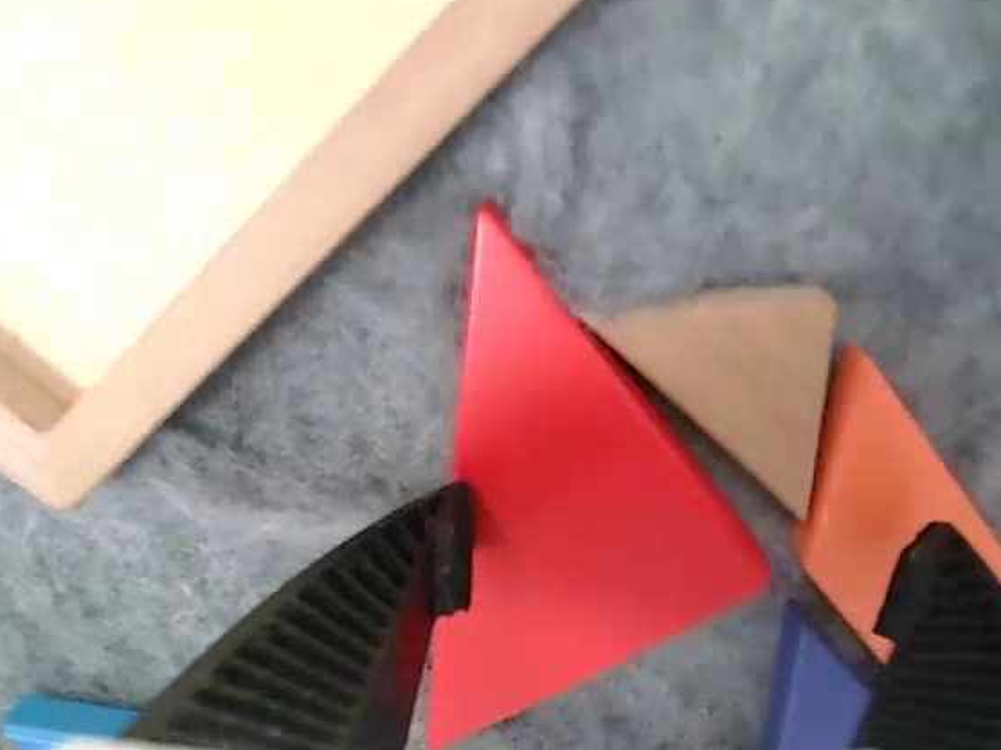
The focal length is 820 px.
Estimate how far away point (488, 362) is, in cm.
11.4
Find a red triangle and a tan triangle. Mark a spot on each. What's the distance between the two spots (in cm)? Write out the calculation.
Red triangle: at (609, 545), depth ≈ 12.1 cm
Tan triangle: at (740, 357), depth ≈ 11.2 cm
Gap across the image ≈ 3.3 cm
Depth gap = 12.1 − 11.2 = 0.9 cm
Straight-line distance = √(gap across the image² + depth gap²) = √(3.3² + 0.9²) = 3.4 cm
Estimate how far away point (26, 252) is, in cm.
11.2
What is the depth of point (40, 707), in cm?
14.0
